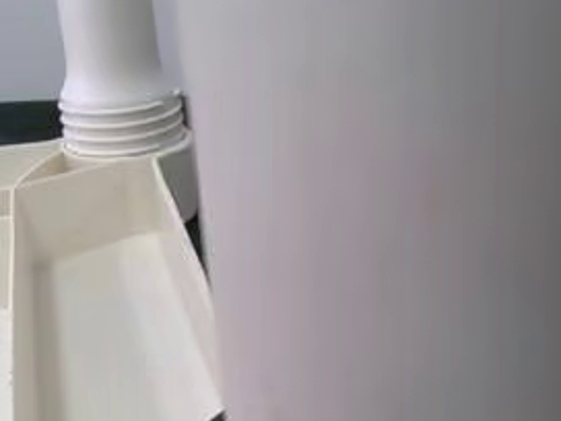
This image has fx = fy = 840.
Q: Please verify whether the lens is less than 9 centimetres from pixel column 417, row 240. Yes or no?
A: yes
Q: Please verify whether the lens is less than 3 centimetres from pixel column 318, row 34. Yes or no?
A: no
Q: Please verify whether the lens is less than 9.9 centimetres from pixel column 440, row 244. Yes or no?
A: yes
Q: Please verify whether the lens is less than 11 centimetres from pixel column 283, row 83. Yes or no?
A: yes
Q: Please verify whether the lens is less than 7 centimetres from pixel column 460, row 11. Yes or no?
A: yes
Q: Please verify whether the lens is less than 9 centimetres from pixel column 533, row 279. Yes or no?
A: yes
